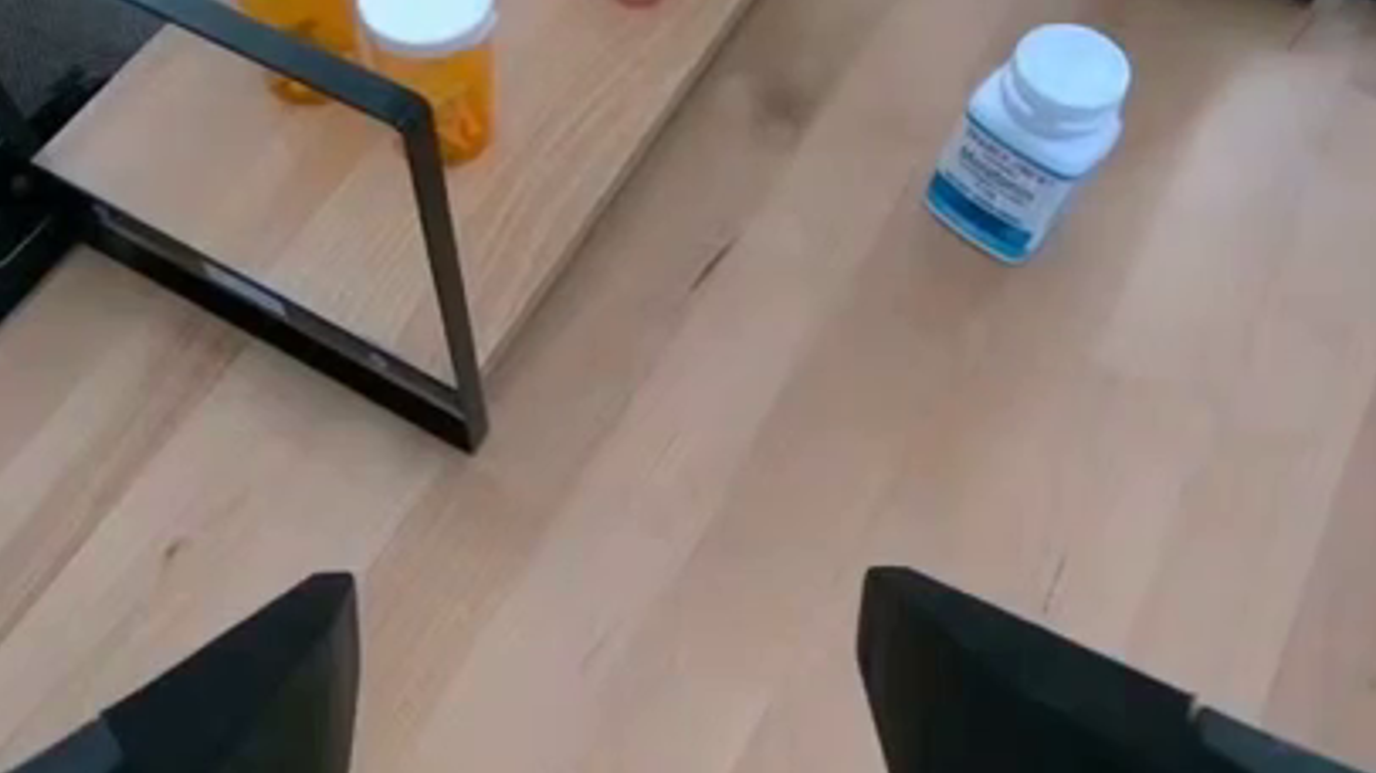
In the photo, the black frame bar located at (435, 405) appears, relative to the white bottle located at (1028, 150), more to the left.
Sliding the black frame bar located at (435, 405) over to the white bottle located at (1028, 150) would move it in the image in this vertical direction: up.
